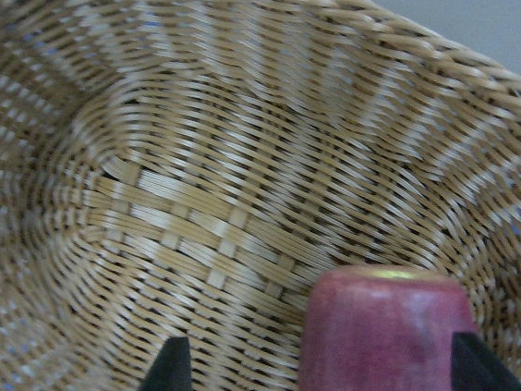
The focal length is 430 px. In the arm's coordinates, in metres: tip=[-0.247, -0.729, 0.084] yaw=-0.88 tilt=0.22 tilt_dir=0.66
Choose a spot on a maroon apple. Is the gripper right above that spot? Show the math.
Maroon apple: pixel (381, 323)
Where the gripper would land: (314, 331)
Error right in the picture ~ 0.026 m
Error up in the picture ~ 0.005 m
Picture right, in the arm's axes = (cos(yaw), sin(yaw)) = (cos(-0.88), sin(-0.88)) = (0.637, -0.771)
Picture up, in the arm's axes = (-sin(yaw), cos(yaw)) = (0.771, 0.637)
Move = error right * picture right + error up * picture up = 0.026 * (0.637, -0.771) + 0.005 * (0.771, 0.637) = (0.020, -0.017) m
New position = tip + move = (-0.247, -0.729) + (0.020, -0.017) = (-0.227, -0.746) m
Distance to move = sqrt(0.020**2 + (-0.017)**2) = 0.026 m
Lined up (within 0.02 m)? 0.026 >= 0.02, so no
